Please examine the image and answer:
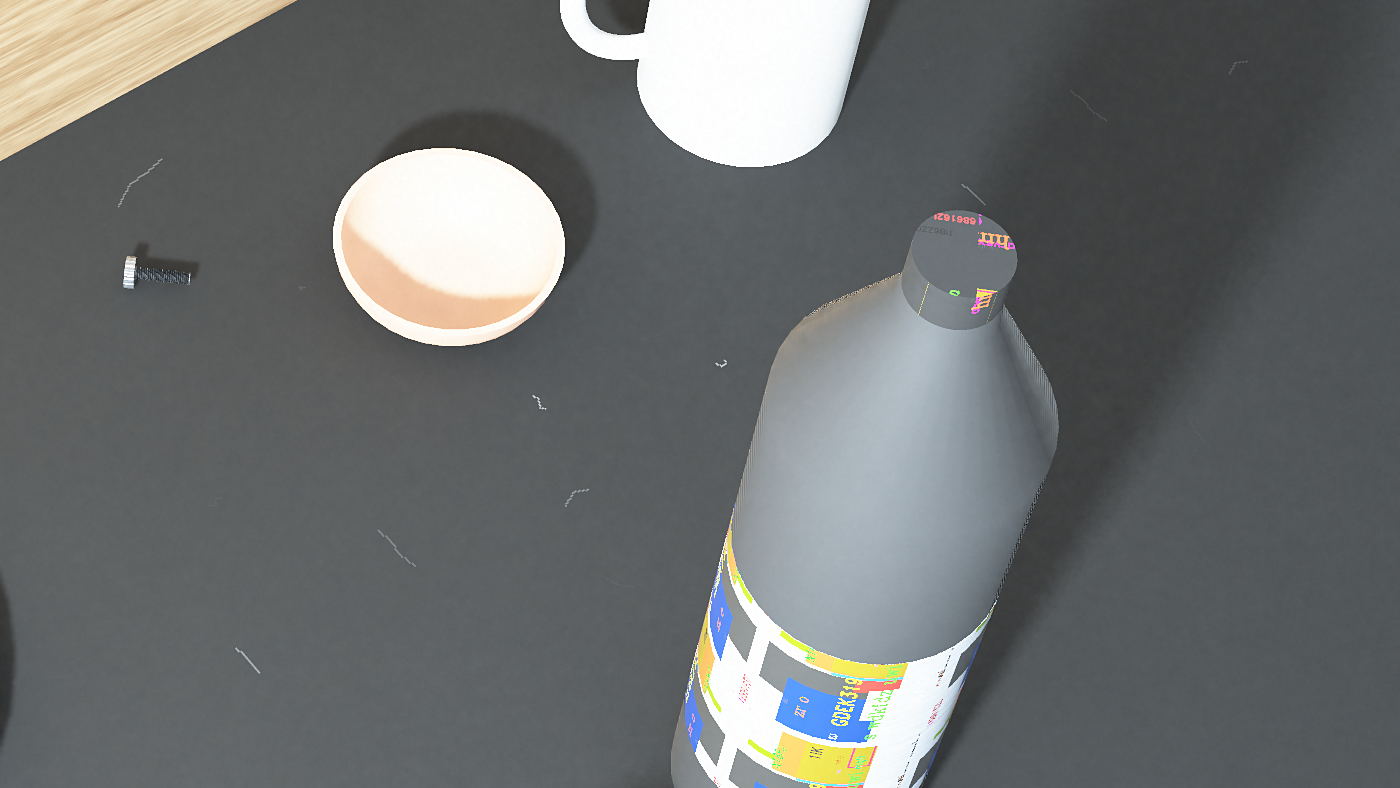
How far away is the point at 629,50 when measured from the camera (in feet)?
4.451

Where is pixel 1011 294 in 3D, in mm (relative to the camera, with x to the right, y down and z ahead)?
(121, -39, 1350)

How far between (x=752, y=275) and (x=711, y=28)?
0.099m

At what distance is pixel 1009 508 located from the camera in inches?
39.88

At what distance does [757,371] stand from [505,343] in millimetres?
96

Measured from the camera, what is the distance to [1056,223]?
54.02 inches

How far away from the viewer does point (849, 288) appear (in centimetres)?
134.1

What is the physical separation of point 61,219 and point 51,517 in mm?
132

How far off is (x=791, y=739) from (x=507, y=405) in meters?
0.228

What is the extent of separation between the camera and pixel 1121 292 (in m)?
1.357

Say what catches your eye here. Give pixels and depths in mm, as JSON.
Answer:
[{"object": "bowl", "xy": [448, 246], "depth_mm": 1322}, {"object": "bottle", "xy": [871, 527], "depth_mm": 1006}]

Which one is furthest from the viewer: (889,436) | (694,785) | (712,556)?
(712,556)

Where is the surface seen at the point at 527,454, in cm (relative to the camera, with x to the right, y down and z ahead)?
(-6.4, 2.2, 128.0)

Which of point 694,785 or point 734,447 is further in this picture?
point 734,447

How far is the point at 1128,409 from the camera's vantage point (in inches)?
52.23

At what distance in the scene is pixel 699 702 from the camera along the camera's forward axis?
3.790 feet

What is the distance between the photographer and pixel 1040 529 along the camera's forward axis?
1291 mm

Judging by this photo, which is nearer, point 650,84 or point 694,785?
point 694,785
